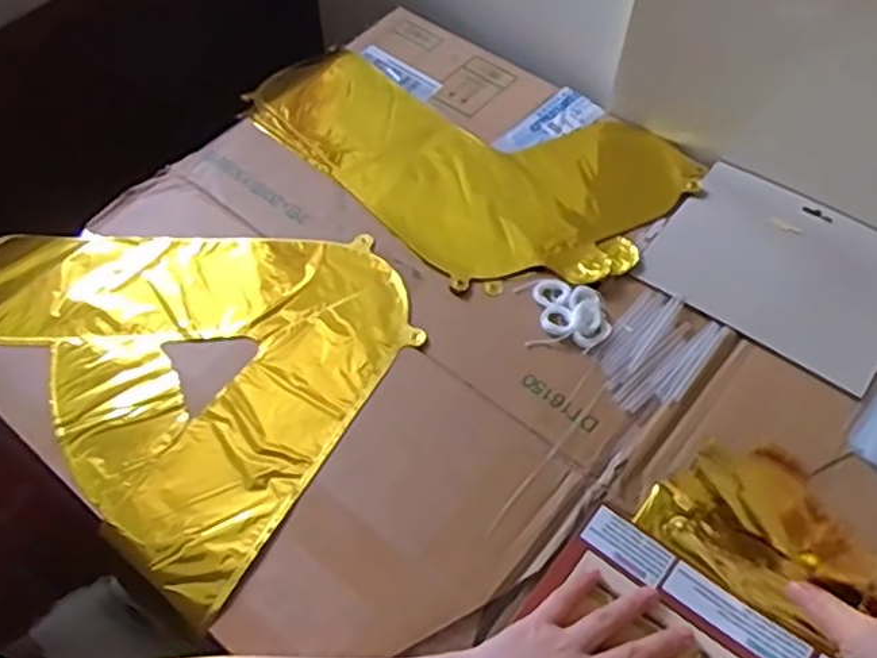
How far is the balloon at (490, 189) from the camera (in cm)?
73.1
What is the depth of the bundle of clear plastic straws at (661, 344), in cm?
59.9
